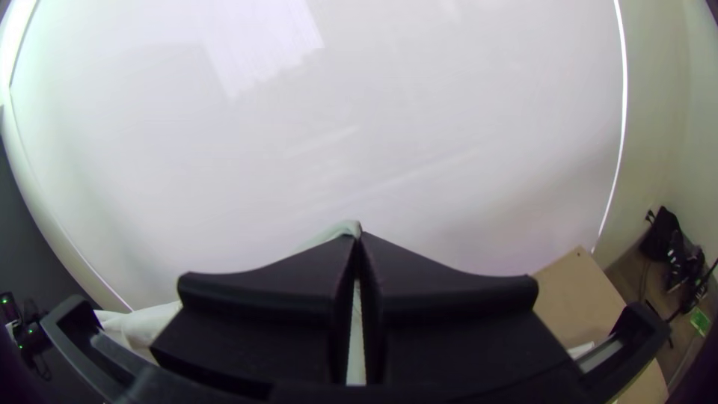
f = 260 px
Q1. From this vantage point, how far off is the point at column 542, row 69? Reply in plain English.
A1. 33.8 cm, roughly.

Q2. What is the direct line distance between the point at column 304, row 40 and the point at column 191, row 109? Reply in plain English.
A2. About 20.7 cm.

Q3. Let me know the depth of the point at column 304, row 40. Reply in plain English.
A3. I'd estimate 30.9 cm.

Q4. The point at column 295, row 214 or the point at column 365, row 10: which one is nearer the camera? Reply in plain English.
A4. The point at column 365, row 10 is closer.

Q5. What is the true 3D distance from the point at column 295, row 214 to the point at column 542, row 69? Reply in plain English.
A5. Just about 50.5 cm.

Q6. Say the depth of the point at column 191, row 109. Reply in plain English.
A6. Looks like 33.5 cm.

